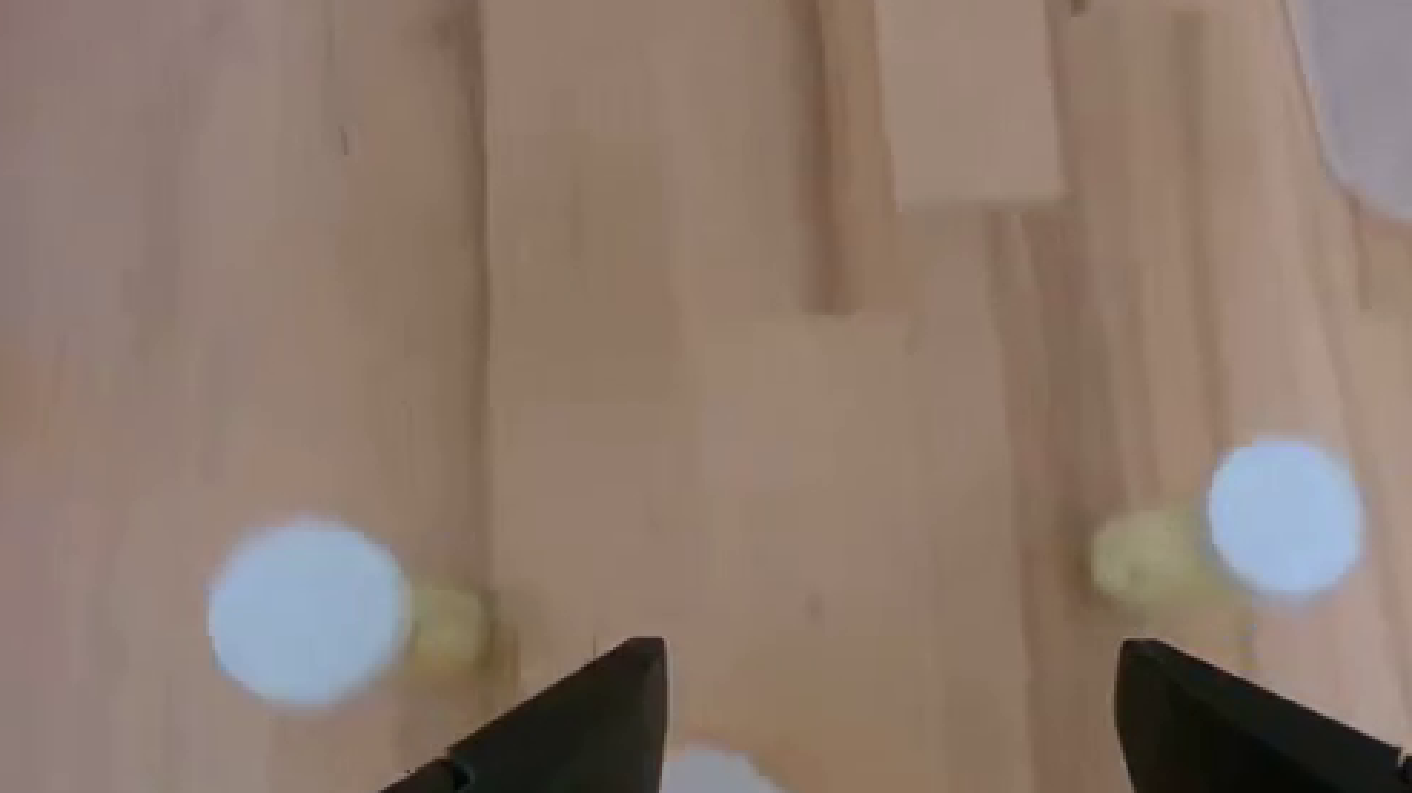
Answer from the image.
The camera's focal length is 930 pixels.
Q: From where this photo was taken, how far away is the white cap seen at (310, 591)?
(a) 133 millimetres
(b) 64 millimetres
A: a
Q: What does the white cap seen at (310, 591) measure across?
(a) 13 millimetres
(b) 7 millimetres
(c) 28 millimetres
A: c
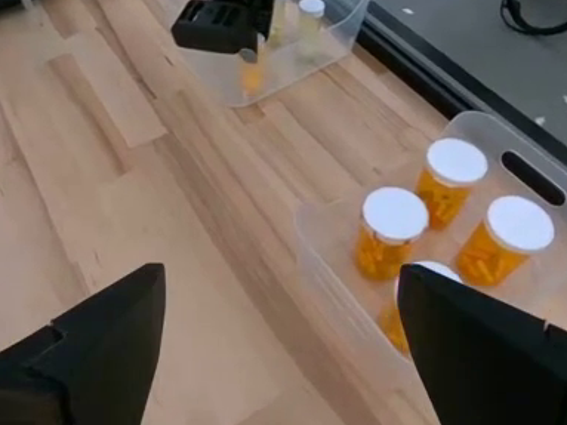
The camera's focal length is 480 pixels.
Q: From where this photo was taken, how far away is the bottle seen at (514, 233)?
(a) 161 millimetres
(b) 332 millimetres
A: b
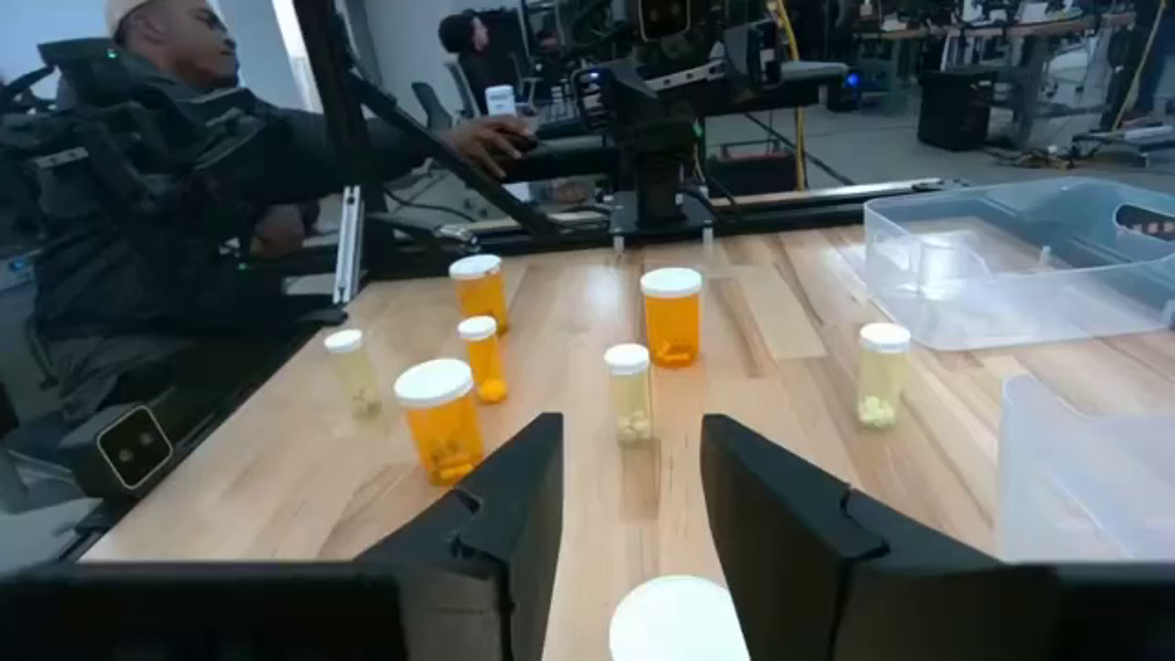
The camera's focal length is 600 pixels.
Q: From where this photo was taken, how far away is the bottle seen at (474, 329)?
(a) 1142 millimetres
(b) 1899 millimetres
(c) 687 millimetres
(d) 413 millimetres
A: d
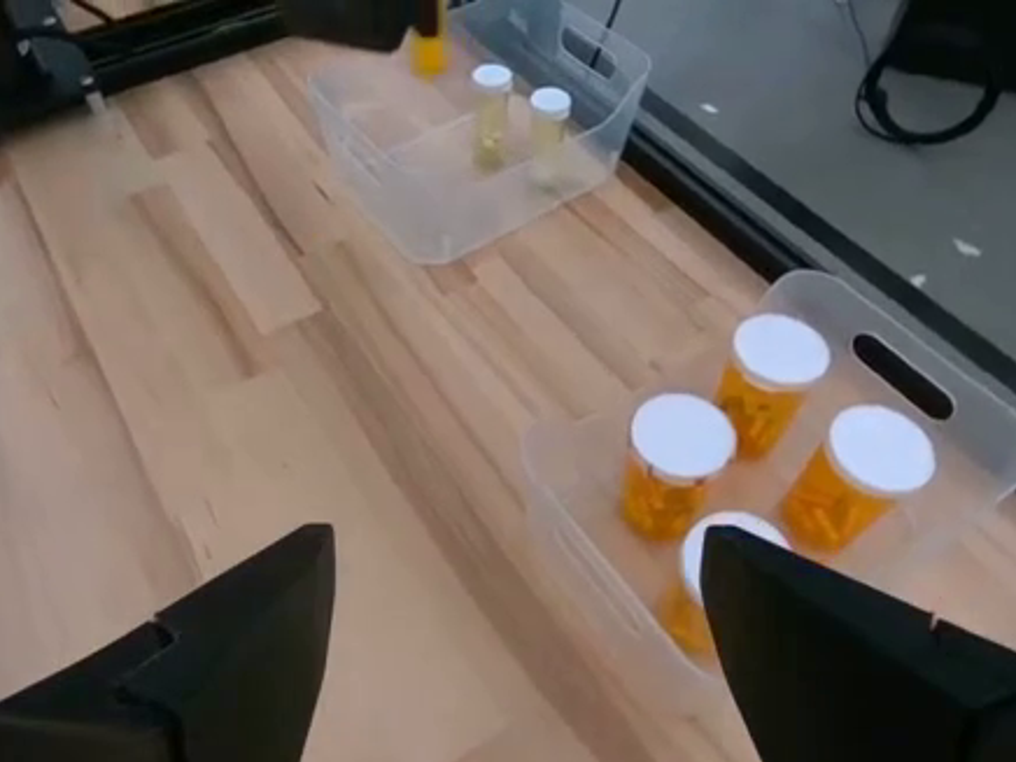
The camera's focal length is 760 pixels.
Q: From where this photo was taken, how far away is the bottle seen at (551, 101)?
(a) 272 millimetres
(b) 492 millimetres
A: b
